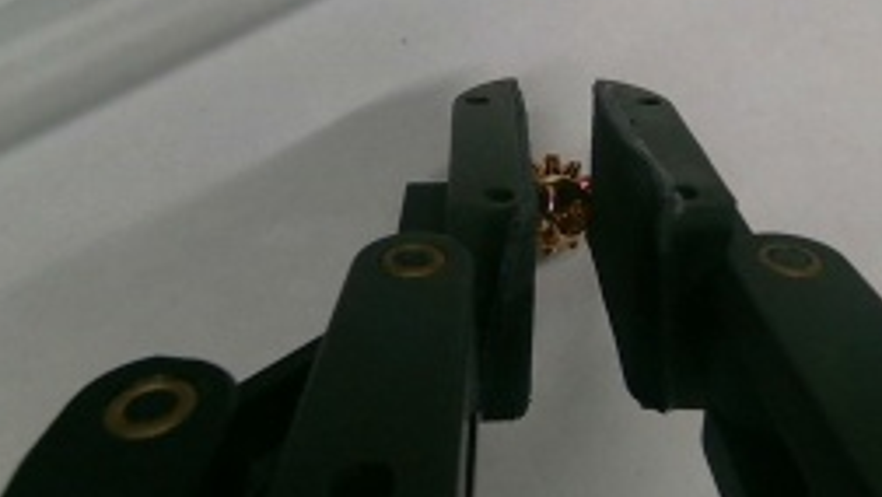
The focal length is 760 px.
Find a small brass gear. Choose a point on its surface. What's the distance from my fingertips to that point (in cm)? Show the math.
Where the fingertips would meet: at (572, 153), depth ≈ 11.2 cm
Small brass gear: at (561, 187), depth ≈ 10.0 cm
Ahead = object depth − fingertip depth = 10.0 − 11.2 = -1.2 cm
Right of the fingertips ≈ -0.2 cm
Down from the fingertips ≈ 0.4 cm
Straight-line distance = √(ahead² + right² + down²) = √((-1.2)² + (-0.2)² + 0.4²) = 1.3 cm
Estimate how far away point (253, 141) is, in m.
0.105
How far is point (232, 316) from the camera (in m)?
0.101
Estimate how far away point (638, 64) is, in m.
0.123
